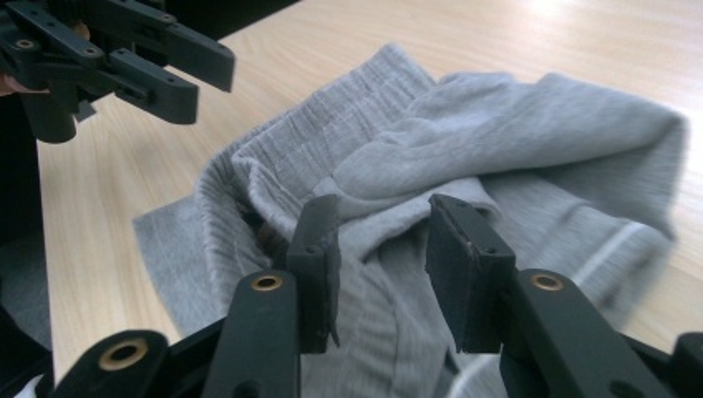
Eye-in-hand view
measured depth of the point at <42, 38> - 161 millimeters
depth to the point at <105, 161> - 320 millimeters
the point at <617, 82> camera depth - 253 millimeters
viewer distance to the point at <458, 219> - 87 millimeters
